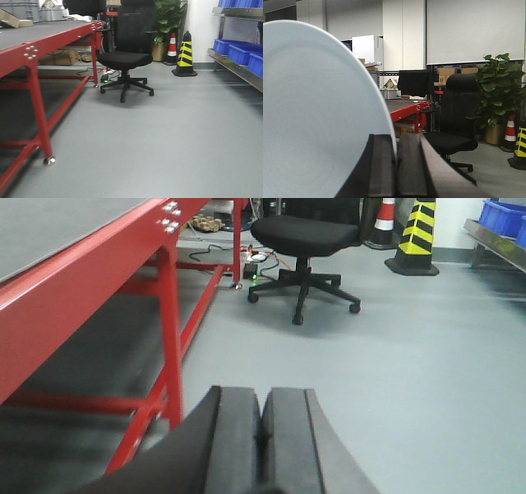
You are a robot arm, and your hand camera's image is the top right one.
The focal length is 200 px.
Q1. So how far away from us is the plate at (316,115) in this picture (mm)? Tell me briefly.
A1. Somewhere near 155 millimeters.

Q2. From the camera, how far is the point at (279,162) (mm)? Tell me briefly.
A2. 164 millimeters, roughly.

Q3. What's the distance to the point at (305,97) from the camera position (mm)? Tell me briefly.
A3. Approximately 157 millimeters.

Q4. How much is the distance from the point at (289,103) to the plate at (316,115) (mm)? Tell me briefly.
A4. About 27 millimeters apart.

